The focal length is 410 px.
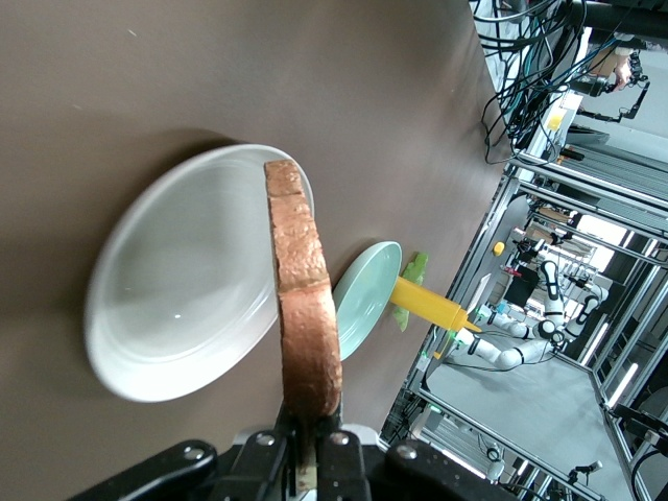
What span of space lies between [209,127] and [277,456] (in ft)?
0.67

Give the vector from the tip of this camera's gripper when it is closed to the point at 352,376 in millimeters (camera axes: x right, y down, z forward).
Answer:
(39, 182, 651)

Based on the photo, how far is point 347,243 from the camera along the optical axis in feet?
1.66

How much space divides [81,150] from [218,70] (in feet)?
0.30

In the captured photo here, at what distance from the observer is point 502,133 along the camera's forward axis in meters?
1.02

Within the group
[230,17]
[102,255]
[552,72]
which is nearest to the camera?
[102,255]

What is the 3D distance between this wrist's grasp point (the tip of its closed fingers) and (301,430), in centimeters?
3.6

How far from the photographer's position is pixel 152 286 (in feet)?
0.84

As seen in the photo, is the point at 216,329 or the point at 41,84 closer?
the point at 41,84

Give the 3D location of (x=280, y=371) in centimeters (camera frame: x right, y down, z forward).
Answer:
(-7.2, 14.5, 50.6)

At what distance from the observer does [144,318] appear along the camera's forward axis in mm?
261

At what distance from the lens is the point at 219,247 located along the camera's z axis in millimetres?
297

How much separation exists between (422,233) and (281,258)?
2.220ft

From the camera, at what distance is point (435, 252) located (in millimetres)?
983

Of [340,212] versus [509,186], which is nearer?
[340,212]

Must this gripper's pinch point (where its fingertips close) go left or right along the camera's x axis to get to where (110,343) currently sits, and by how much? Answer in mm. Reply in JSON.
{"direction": "left", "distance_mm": 125}

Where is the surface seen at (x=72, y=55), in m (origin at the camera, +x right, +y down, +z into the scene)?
(-0.114, -0.086, 0.172)

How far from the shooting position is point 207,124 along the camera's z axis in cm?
24.6

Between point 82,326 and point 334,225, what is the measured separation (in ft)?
0.90

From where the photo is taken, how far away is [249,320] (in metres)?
0.36

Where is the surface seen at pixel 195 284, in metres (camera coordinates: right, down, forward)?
(-0.102, 0.021, 0.291)

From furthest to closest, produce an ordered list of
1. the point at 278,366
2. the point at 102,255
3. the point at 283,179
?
the point at 278,366, the point at 102,255, the point at 283,179

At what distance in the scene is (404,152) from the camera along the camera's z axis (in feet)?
1.74

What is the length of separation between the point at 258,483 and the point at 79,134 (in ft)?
0.59

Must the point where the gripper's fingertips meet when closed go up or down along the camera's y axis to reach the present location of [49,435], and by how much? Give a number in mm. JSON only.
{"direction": "down", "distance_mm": 51}

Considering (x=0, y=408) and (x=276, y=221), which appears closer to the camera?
(x=276, y=221)

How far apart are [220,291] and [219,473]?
0.22 metres
